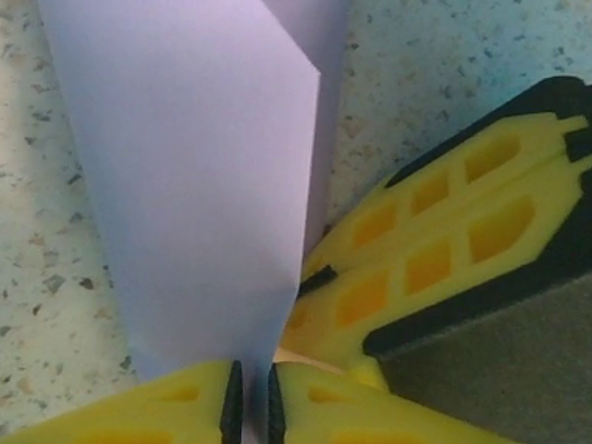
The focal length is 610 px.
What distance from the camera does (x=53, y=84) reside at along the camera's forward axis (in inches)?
4.04

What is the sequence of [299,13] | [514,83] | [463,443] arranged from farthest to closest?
[514,83], [299,13], [463,443]

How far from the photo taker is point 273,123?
110mm

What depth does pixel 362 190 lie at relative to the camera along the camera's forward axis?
130 mm

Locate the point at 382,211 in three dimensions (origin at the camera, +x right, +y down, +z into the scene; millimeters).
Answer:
(16, -2, 114)

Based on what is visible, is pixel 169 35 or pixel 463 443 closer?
pixel 463 443

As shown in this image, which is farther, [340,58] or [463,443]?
[340,58]

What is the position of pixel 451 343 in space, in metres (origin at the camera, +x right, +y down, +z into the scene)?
(0.019, 0.015, 0.077)

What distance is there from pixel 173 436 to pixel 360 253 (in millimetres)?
50

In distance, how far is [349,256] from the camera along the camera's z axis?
0.110 meters

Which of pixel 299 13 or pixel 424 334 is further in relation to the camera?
pixel 299 13

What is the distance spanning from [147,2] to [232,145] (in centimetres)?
2.8

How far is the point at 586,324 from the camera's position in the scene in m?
0.072

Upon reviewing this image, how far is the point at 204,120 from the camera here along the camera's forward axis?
104 mm

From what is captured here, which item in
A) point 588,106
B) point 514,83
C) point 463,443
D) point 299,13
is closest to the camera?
point 463,443

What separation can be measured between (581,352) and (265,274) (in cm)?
5.4

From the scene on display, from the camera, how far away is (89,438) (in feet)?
0.226

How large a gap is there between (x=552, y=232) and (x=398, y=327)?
23mm

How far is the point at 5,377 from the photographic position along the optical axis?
104 millimetres

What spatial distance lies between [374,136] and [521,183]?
0.046 m

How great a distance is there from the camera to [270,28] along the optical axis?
0.342 ft

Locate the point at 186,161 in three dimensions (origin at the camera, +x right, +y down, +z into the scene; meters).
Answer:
(-0.019, -0.011, 0.103)

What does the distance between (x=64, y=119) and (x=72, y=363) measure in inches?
1.73
